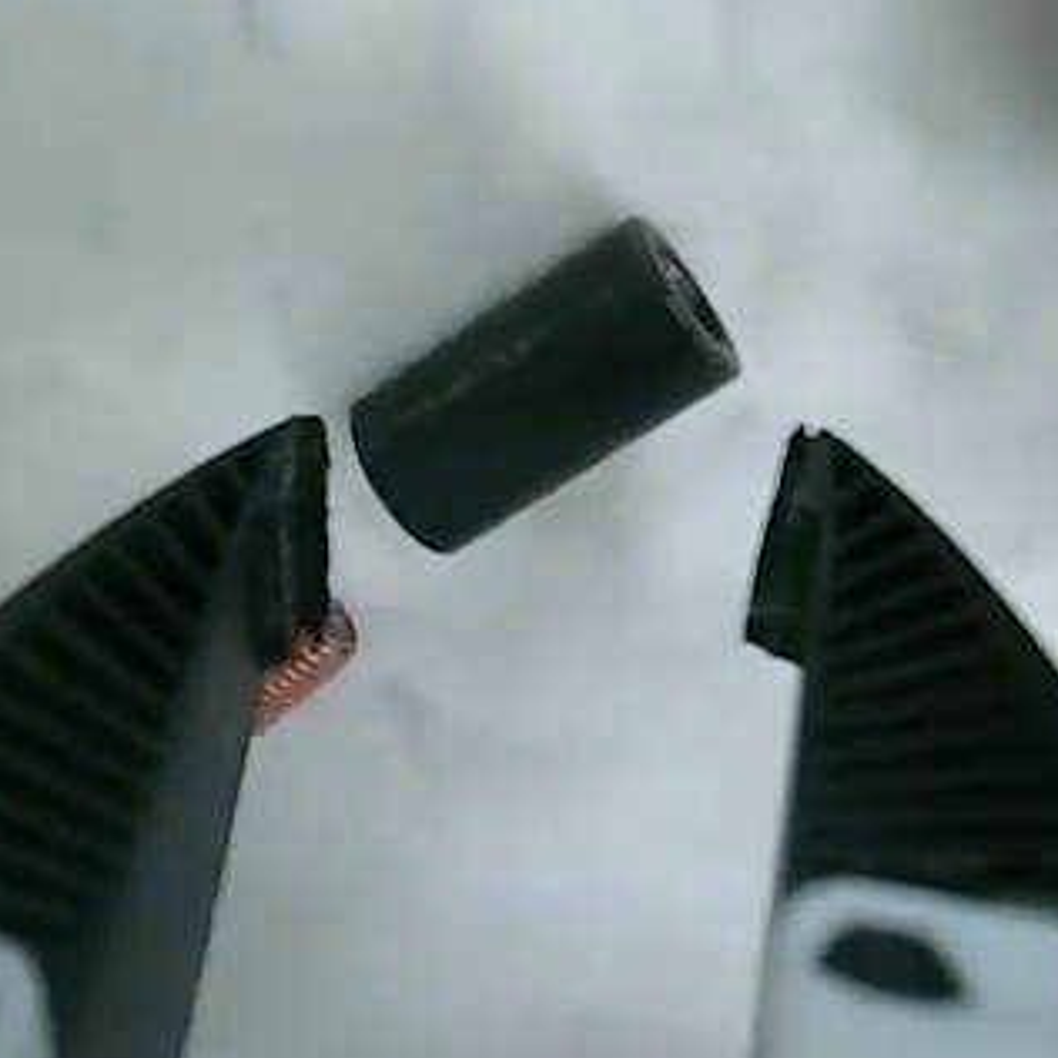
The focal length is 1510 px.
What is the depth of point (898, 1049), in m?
0.072
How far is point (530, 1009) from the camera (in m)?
0.178
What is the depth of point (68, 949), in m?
0.082
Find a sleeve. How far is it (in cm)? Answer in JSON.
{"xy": [540, 383], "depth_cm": 13.5}
